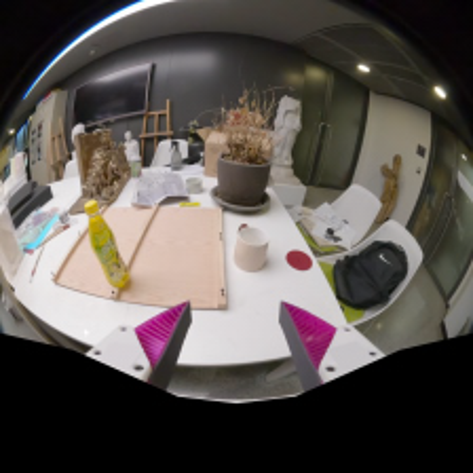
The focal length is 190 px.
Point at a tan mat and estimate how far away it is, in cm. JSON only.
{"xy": [159, 250], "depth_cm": 53.6}
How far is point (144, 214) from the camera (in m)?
0.689
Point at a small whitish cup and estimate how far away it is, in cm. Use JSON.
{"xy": [252, 248], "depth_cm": 46.6}
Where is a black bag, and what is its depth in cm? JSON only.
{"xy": [372, 273], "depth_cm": 73.1}
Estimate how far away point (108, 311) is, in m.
0.342
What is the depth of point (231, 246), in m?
0.596
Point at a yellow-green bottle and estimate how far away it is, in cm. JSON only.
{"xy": [106, 246], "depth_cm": 31.4}
